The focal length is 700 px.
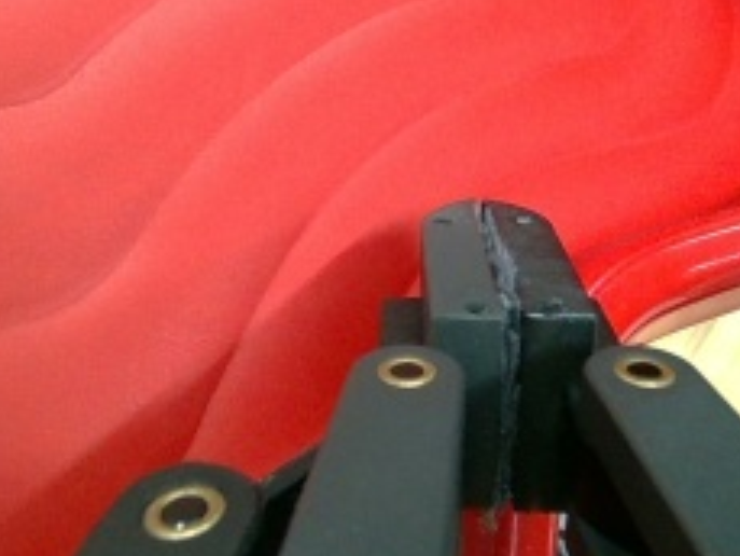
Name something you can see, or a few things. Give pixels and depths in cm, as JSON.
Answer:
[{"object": "lid", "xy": [130, 108], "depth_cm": 9.7}]

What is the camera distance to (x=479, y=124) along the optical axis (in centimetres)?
12.5

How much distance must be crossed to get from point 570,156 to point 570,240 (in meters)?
0.017

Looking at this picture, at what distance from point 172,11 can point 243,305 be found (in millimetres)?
44

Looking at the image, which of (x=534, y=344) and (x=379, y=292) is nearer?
(x=534, y=344)

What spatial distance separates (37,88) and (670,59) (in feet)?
0.405

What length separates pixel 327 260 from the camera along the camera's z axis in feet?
0.353

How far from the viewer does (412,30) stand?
122 millimetres

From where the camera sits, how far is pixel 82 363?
92mm

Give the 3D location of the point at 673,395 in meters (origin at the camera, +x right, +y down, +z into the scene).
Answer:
(0.030, 0.012, 0.067)

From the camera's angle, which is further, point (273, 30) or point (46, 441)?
point (273, 30)

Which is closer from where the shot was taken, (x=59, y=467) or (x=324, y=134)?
(x=59, y=467)

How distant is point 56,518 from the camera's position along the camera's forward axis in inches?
3.51

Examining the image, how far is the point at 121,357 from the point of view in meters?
0.093

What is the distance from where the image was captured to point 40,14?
0.305 ft

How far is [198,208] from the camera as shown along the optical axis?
0.101 meters

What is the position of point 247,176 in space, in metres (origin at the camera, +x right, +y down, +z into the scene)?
(-0.018, -0.015, 0.105)
